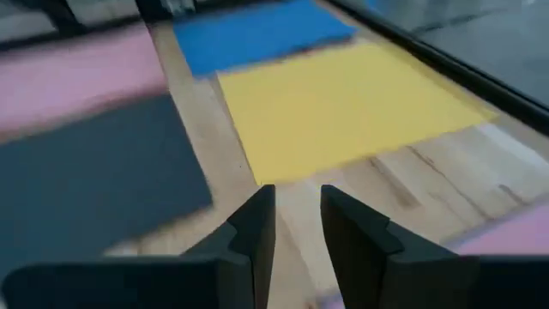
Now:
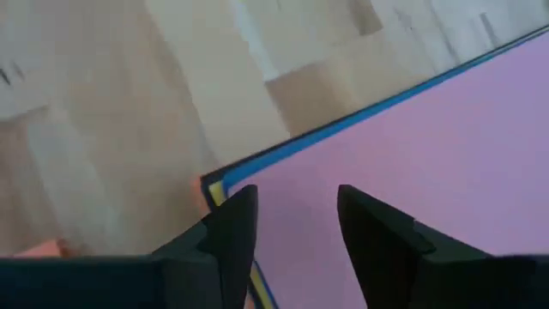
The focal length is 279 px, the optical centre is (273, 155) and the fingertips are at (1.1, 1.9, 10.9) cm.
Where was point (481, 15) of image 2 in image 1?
[501, 187]
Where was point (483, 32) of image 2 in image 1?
[507, 197]
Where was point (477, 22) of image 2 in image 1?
[498, 192]
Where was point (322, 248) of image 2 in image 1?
out of view
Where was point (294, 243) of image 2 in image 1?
out of view
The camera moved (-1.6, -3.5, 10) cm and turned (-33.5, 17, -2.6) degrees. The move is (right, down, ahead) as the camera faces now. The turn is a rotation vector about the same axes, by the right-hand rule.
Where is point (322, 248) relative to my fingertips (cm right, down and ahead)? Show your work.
In image 1: out of view, so can't triangulate
Depth ≈ 13.5 cm
Right of the camera = (x - centre x) * depth / focal length = (322 - 273) * 13.5 / 279 = 2.4 cm
Down from the camera = (y - centre y) * depth / focal length = (248 - 155) * 13.5 / 279 = 4.5 cm
Offset = (right, down, depth) - fingertips = (2.4, 4.5, 13.5) - (1.1, 1.9, 10.9) = (1.3, 2.6, 2.6) cm
Would the fingertips close on that exact spot? no
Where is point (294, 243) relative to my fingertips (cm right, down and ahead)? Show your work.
In image 1: out of view, so can't triangulate
Depth ≈ 13.1 cm
Right of the camera = (x - centre x) * depth / focal length = (294 - 273) * 13.1 / 279 = 1.0 cm
Down from the camera = (y - centre y) * depth / focal length = (243 - 155) * 13.1 / 279 = 4.1 cm
Offset = (right, down, depth) - fingertips = (1.0, 4.1, 13.1) - (1.1, 1.9, 10.9) = (-0.1, 2.2, 2.2) cm
Would the fingertips close on that exact spot? no
